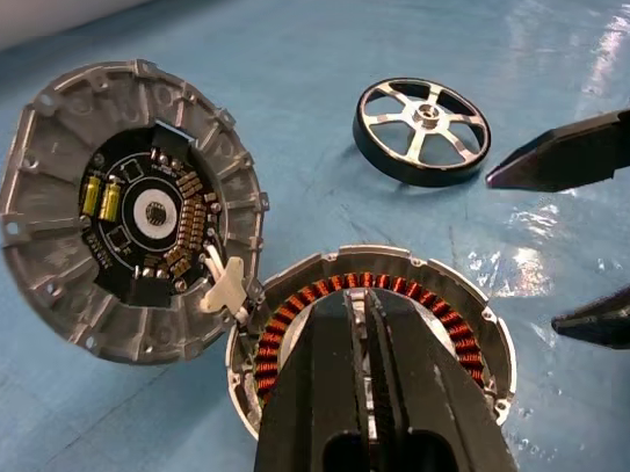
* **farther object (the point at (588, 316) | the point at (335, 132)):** the point at (335, 132)
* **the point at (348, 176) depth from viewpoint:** 281 mm
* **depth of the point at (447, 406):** 65 mm
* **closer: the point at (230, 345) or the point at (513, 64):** the point at (230, 345)
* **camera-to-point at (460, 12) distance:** 451 mm
